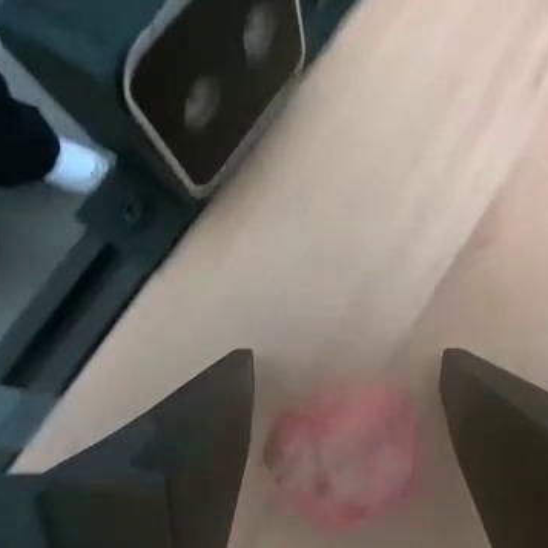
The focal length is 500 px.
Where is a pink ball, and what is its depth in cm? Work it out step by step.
Pixel: (343, 445)
Edge pixels: (286, 491), (414, 413)
Size in pixels = √((414 - 286)² + (491 - 413)²) = 150 px
Real size ≈ 3.2 cm
Depth = focal length × real size / size in pixels = 500 × 3.2 / 150 = 10.7 cm
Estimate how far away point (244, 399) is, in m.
0.093
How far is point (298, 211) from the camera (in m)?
0.121
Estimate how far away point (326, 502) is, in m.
0.105
